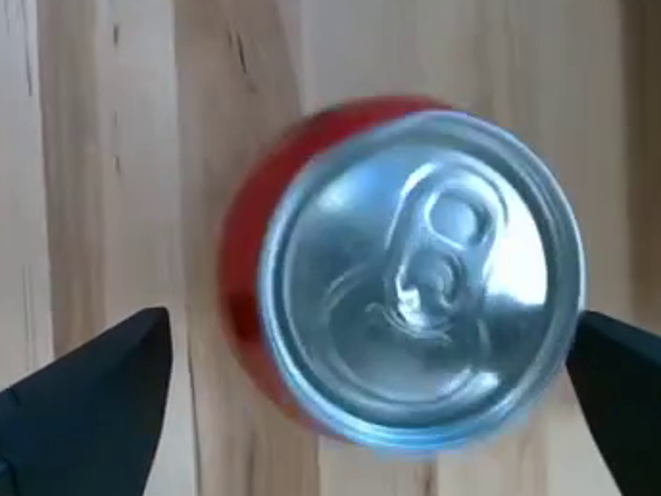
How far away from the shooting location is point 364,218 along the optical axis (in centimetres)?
9.9

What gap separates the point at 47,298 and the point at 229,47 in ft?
0.344

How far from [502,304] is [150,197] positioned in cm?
14.2

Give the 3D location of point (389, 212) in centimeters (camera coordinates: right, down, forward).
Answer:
(0.9, -0.6, 9.9)

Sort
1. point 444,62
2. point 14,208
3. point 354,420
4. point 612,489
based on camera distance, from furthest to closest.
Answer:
point 612,489
point 444,62
point 14,208
point 354,420

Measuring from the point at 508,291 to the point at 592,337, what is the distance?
0.015 m

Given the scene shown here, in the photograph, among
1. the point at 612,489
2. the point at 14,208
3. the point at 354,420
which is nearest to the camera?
the point at 354,420

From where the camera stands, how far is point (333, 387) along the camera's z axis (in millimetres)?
98

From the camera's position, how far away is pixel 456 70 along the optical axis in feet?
0.743

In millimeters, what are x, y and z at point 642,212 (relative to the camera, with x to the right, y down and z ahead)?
(121, -14, 242)

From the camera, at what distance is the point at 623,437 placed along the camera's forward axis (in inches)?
3.51

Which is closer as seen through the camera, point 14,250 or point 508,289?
point 508,289

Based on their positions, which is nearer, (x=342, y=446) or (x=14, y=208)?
(x=14, y=208)

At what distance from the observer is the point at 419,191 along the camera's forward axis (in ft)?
0.327

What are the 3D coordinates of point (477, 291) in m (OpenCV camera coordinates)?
(0.024, 0.007, 0.102)

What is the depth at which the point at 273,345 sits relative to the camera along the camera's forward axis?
0.314ft

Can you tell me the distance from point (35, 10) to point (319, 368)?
6.72 inches

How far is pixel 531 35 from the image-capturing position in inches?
9.08

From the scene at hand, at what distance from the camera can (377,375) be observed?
3.94 inches

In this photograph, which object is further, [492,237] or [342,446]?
[342,446]

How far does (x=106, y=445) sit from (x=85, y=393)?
0.010 meters

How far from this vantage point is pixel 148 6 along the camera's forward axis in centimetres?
20.7

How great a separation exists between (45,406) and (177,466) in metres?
0.162
